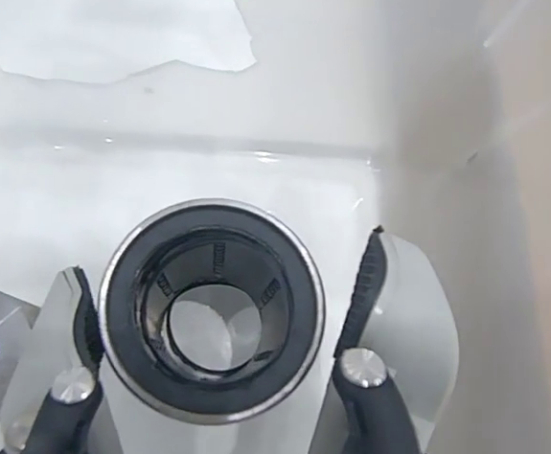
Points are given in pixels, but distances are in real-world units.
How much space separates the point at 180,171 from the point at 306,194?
0.051 meters

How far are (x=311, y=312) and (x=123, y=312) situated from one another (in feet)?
0.137

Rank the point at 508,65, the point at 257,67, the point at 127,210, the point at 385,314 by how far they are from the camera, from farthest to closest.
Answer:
the point at 127,210 > the point at 257,67 > the point at 508,65 > the point at 385,314

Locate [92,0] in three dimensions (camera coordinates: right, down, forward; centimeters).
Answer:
(-4.8, -5.9, 11.9)

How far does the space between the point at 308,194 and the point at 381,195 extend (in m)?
0.030

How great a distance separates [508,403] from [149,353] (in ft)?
0.284

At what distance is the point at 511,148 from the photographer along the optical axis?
12.1 cm

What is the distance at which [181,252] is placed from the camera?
114 millimetres

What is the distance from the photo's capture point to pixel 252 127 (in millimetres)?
178

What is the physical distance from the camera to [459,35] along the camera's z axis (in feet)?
0.434

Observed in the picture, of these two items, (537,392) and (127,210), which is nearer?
(537,392)

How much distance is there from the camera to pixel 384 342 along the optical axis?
3.83 inches

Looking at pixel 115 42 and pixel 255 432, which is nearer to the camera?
pixel 115 42

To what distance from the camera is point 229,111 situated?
167mm

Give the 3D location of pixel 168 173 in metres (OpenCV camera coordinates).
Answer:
(-0.044, -0.021, 0.182)

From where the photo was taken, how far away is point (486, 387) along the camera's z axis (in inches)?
4.69

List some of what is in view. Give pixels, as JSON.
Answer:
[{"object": "bearing ring", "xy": [298, 317]}]

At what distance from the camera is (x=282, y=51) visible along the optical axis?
0.139 meters
